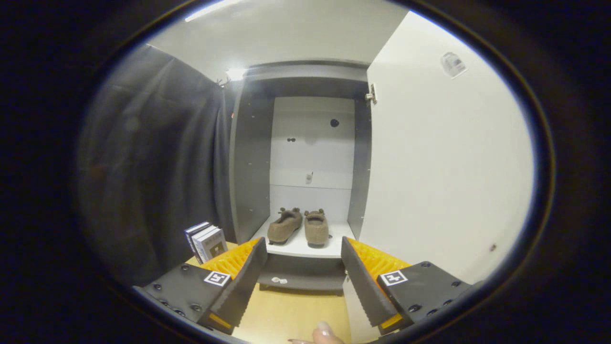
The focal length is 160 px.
At what distance from the camera does the surface at column 397, row 202 appear? Tell me briefly. 23.6 cm.
How far from the surface at column 426, row 230 is the grey shoe cabinet at pixel column 250, row 157? Tell me briefly. About 46.7 cm.
For the grey shoe cabinet at pixel column 250, row 157 and the surface at column 409, row 267, whose distance to the camera is larger? Answer in a sentence. The grey shoe cabinet at pixel column 250, row 157 is the farther one.
Based on this photo, what's the distance between the surface at column 397, row 202 and the surface at column 364, row 140? Answer in a sentence. They're about 29.2 cm apart.
Estimate the depth separation of the surface at column 303, row 255 relative to the surface at column 426, row 230. Tell me briefly. 25.0 cm.
Work out how far the surface at column 279, row 193 is from the camera's viewpoint. Answer in a sentence. The surface at column 279, row 193 sits about 65.6 cm away.
Estimate the distance between the camera and the surface at column 364, row 140. Tell me briefly. 46.2 cm, roughly.
Could you estimate how far the surface at column 336, row 186 is from the camera? Answer in a sentence. It's roughly 63.6 cm from the lens.
